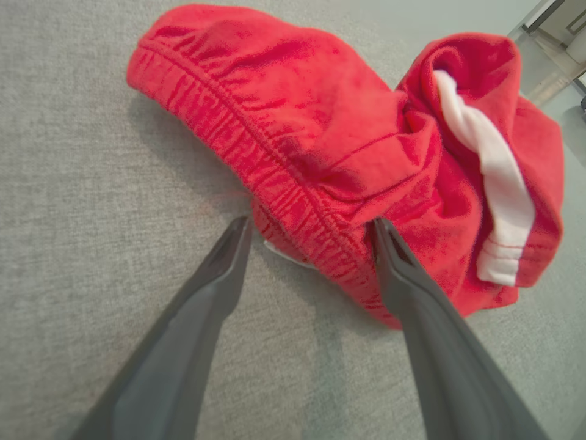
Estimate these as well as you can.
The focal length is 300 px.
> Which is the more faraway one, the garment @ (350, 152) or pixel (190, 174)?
The farther one is pixel (190, 174).
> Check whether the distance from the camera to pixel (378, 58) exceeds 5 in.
Yes
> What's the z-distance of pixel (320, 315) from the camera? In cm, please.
Around 12 cm.
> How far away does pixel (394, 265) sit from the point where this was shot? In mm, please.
Maybe 84 mm.
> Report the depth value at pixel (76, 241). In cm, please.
Depth: 9 cm.
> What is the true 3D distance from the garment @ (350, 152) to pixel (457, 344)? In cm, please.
Roughly 6 cm.
